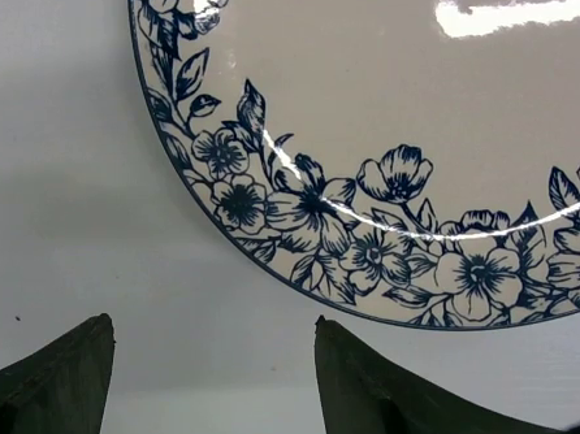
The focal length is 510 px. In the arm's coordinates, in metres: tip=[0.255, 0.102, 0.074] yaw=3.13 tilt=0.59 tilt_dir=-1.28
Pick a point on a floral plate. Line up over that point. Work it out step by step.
Floral plate: pixel (427, 159)
Where the gripper would land: (251, 261)
Offset right in the picture ≈ 0.065 m
Offset up in the picture ≈ 0.044 m
Picture right, in the arm's axes = (cos(yaw), sin(yaw)) = (cos(3.13), sin(3.13)) = (-1.000, 0.012)
Picture up, in the arm's axes = (-sin(yaw), cos(yaw)) = (-0.012, -1.000)
Move = offset right × picture right + offset up × picture up = 0.065 × (-1.000, 0.012) + 0.044 × (-0.012, -1.000) = (-0.066, -0.043) m
New position = tip + move = (0.255, 0.102) + (-0.066, -0.043) = (0.189, 0.059) m
Distance to move = √((-0.066)² + (-0.043)²) = 0.079 m
Already lined up (within 0.02 m)? 0.079 ≥ 0.02, so no
